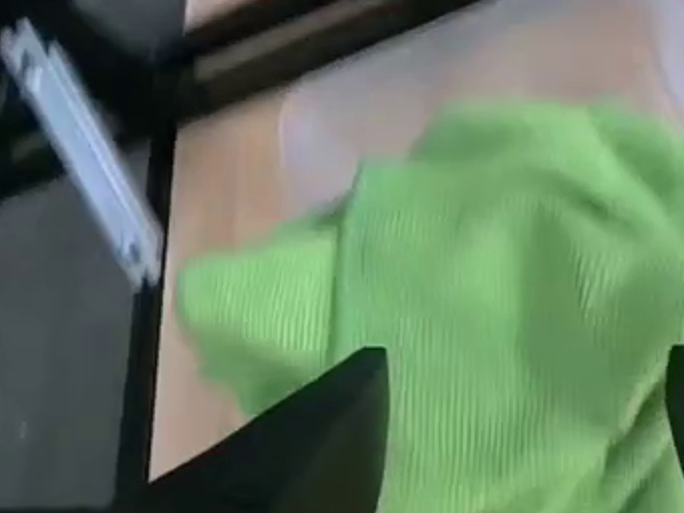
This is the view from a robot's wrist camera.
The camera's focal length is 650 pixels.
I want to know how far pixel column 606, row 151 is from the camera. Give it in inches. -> 7.7 in
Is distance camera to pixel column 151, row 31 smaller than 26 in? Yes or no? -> yes
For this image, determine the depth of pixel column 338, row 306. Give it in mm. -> 208 mm
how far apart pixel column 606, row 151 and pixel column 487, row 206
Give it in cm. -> 4.2 cm
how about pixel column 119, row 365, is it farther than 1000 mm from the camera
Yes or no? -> no
